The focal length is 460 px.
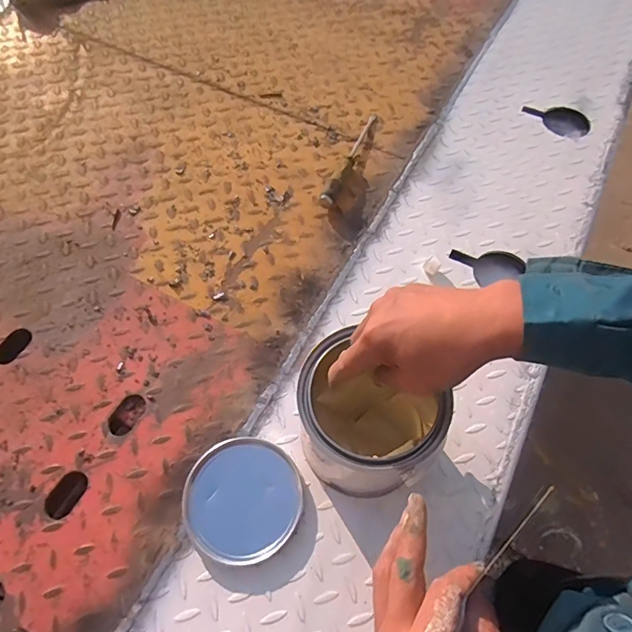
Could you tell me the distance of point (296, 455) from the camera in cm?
55.5

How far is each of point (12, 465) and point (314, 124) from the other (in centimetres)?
72.1

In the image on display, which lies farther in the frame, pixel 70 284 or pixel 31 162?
pixel 31 162

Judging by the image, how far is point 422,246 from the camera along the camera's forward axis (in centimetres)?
72.2

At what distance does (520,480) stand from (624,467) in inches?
11.42

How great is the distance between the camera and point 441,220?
2.434 feet

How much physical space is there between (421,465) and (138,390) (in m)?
0.376

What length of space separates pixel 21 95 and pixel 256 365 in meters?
0.743

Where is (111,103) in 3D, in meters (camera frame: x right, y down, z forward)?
(-0.394, -0.408, 0.876)

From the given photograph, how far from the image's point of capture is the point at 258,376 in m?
0.611

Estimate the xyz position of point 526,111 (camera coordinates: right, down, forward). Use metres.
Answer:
(0.407, -0.395, 0.882)

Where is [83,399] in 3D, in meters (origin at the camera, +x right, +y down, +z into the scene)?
(-0.301, 0.109, 0.590)

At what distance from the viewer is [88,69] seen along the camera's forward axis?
92.9cm

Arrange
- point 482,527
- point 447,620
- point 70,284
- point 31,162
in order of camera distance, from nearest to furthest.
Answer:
point 447,620 → point 482,527 → point 70,284 → point 31,162

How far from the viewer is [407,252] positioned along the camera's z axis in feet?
2.354

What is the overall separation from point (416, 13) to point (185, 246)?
2.654 ft

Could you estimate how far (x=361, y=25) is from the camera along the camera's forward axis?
3.337 ft

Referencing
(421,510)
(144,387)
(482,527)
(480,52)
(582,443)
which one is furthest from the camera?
(582,443)

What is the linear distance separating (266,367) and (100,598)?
1.029 feet

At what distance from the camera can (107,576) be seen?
0.497 metres

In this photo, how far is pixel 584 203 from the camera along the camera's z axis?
2.506 feet

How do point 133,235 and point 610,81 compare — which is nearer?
point 133,235

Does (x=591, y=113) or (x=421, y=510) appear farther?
(x=591, y=113)
